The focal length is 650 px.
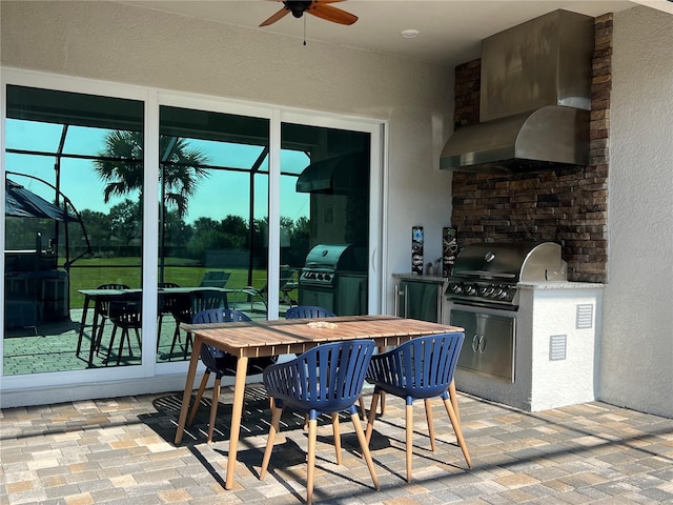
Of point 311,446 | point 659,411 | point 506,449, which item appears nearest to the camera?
point 311,446

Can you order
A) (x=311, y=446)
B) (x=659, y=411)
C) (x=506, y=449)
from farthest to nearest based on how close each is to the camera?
(x=659, y=411) > (x=506, y=449) > (x=311, y=446)

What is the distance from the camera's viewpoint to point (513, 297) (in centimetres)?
516

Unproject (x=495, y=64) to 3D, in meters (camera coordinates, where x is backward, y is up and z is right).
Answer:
(-5.85, 1.70, 1.44)

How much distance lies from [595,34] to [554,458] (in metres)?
3.53

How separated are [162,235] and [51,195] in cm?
93

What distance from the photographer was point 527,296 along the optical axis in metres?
5.06

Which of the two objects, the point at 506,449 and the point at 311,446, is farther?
the point at 506,449

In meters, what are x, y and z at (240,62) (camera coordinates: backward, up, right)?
(-5.73, 1.68, -0.85)

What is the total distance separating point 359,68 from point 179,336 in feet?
10.1

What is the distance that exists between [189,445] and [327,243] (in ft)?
8.97

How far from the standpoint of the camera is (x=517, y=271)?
5188mm

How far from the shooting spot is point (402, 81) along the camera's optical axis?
660 centimetres

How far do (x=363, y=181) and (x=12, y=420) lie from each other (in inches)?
148

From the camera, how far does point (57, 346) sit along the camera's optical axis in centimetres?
516

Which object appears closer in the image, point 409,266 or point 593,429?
point 593,429

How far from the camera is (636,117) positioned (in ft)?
16.9

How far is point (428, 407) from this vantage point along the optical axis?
4023 millimetres

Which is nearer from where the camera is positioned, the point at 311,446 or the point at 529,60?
the point at 311,446

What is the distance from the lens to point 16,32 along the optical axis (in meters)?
4.88

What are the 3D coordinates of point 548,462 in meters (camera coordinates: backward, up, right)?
(-3.89, -1.26, 1.28)

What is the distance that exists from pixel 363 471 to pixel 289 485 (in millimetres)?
452

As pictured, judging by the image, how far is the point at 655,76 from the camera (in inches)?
198
